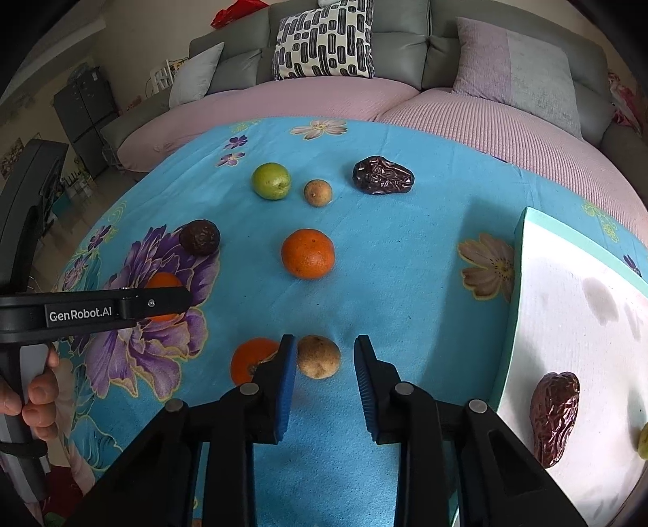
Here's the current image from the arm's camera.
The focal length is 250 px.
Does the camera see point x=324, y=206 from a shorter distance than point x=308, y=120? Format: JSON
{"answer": true}
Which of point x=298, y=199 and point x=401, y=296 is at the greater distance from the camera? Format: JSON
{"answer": "point x=298, y=199"}
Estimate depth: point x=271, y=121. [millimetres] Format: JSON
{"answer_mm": 369}
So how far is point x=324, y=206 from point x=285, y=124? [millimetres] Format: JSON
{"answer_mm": 239}
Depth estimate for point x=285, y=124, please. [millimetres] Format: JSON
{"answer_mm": 350}
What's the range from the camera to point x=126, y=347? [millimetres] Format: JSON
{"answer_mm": 154}
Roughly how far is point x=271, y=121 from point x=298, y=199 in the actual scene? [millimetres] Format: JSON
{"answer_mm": 251}
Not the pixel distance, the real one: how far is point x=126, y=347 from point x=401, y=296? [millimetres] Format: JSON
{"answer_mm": 220}
